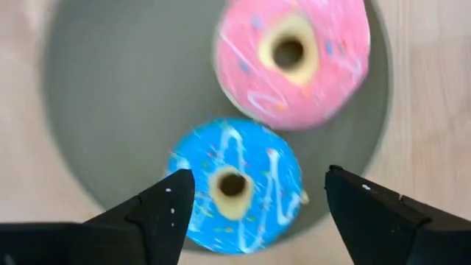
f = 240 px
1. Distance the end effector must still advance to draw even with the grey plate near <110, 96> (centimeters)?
Looking down the gripper's axis, the fingertips are behind the grey plate near <110, 96> by 6.3 cm.
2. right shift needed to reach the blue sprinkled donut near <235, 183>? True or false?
false
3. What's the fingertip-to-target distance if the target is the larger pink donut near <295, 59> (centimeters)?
The larger pink donut near <295, 59> lies roughly 7.3 cm from the fingertips.
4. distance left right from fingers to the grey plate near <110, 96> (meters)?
Measured left/right from the fingertips, the grey plate near <110, 96> sits 0.096 m left.
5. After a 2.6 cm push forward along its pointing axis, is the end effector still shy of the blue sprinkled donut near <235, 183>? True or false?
true
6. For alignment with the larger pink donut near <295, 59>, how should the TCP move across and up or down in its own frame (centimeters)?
In the tool frame, pointing the fingers straight at the larger pink donut near <295, 59> calls for a shift of 2.4 cm right and 4.7 cm up.
